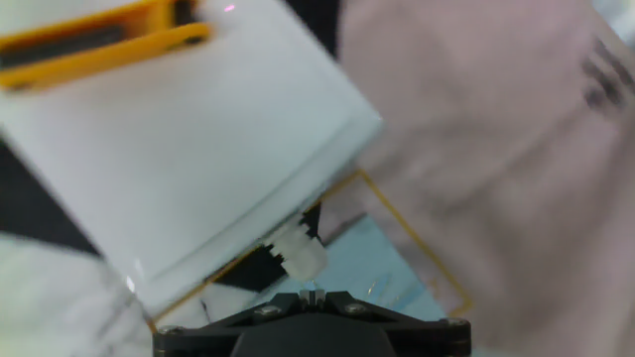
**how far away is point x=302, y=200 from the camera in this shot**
246 mm

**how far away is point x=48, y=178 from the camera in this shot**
241 mm

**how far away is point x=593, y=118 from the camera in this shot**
443 mm

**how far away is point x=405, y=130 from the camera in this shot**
442 mm

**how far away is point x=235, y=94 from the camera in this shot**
243 mm

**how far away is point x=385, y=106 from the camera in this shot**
443 mm

